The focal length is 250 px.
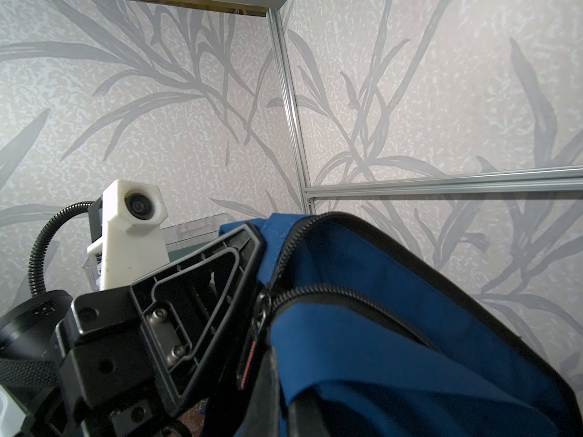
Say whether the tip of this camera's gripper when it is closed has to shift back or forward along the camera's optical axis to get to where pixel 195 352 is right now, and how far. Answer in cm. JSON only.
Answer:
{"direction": "forward", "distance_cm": 2.0}

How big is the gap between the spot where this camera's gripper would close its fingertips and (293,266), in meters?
0.04

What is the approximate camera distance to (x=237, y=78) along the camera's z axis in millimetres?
752

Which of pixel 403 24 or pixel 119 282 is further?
pixel 403 24

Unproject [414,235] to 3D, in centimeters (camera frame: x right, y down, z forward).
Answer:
(30.2, 4.0, 62.4)

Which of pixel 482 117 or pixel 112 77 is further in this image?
pixel 112 77

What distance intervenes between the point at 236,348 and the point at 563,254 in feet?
1.83

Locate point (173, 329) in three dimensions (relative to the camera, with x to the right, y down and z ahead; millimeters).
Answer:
(-63, 55, 127)

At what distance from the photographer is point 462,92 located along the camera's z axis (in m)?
0.47

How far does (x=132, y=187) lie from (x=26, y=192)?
0.58 metres

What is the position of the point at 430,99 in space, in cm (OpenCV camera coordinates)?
(28.2, -22.6, 51.8)

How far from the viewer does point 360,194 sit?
0.69 meters

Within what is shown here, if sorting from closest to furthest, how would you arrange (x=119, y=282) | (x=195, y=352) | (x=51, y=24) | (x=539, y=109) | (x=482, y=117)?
(x=195, y=352) → (x=119, y=282) → (x=539, y=109) → (x=482, y=117) → (x=51, y=24)

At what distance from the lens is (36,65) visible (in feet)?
1.65

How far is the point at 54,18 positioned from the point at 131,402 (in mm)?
775

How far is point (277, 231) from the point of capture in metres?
0.11

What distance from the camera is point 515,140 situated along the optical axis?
43.5 cm

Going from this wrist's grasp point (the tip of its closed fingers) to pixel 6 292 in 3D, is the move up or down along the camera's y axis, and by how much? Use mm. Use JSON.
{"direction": "down", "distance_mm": 96}

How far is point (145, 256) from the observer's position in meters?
0.17

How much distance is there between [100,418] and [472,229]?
0.62 meters

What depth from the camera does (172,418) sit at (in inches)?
4.42

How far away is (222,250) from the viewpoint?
123mm

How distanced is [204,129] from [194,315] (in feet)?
2.21

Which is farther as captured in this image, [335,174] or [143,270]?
[335,174]

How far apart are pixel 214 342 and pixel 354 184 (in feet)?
2.11

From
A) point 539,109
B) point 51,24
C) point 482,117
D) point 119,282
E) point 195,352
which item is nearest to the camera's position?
point 195,352

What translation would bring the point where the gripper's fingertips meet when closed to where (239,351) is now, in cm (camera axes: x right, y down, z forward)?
(-2.1, 1.3, 3.2)
